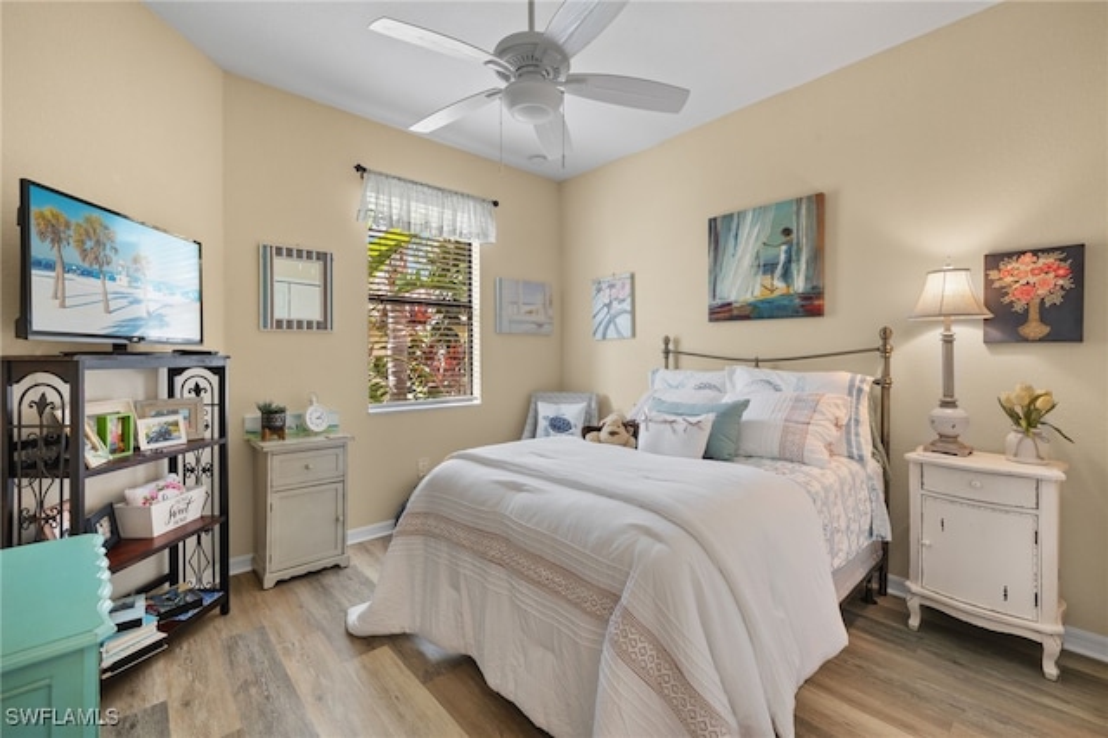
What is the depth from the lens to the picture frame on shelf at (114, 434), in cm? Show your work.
Edges: (114, 412), (114, 457)
Actual size across the view ≈ 17.7 cm
Size in pixels = 457 - 412 = 45 px
Focal length ≈ 500 px
Depth = focal length * actual size / size in pixels = 500 * 17.7 / 45 = 196.7 cm
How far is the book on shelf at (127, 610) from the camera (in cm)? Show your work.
Edges: (128, 595), (128, 630)
Actual size across the view ≈ 13.8 cm
Size in pixels = 630 - 595 = 35 px
Depth = focal length * actual size / size in pixels = 500 * 13.8 / 35 = 197.1 cm
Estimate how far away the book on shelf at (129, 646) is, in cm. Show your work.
Edges: (101, 666), (164, 633)
Actual size across the view ≈ 27.4 cm
Size in pixels = sqrt((164 - 101)^2 + (666 - 633)^2) = 71 px
Depth = focal length * actual size / size in pixels = 500 * 27.4 / 71 = 193.0 cm
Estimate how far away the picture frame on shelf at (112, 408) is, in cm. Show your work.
Edges: (84, 408), (133, 406)
Actual size across the view ≈ 19.5 cm
Size in pixels = sqrt((133 - 84)^2 + (408 - 406)^2) = 49 px
Depth = focal length * actual size / size in pixels = 500 * 19.5 / 49 = 199.0 cm
